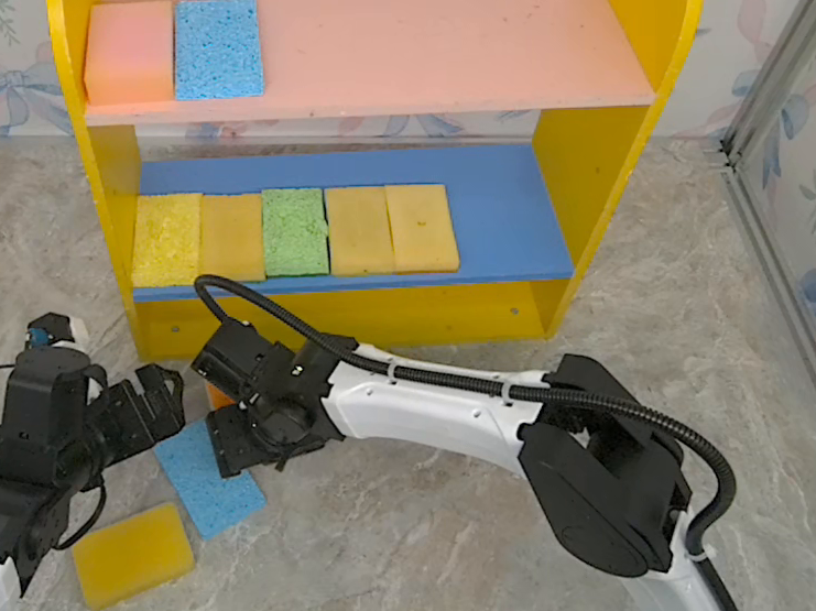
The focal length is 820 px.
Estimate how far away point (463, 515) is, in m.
0.885
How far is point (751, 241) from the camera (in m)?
1.139
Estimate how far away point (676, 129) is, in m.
1.261
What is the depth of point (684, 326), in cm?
103.5
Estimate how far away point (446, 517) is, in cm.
88.4
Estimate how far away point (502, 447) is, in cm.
55.2
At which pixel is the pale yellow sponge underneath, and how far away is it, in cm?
(361, 237), 91.9 cm
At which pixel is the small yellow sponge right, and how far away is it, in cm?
(422, 231), 92.3 cm
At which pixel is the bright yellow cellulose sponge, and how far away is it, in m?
(166, 226), 0.931 m
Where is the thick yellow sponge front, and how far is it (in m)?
(115, 562), 0.831 m
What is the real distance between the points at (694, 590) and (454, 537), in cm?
31.7
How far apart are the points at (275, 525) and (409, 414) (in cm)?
33.9
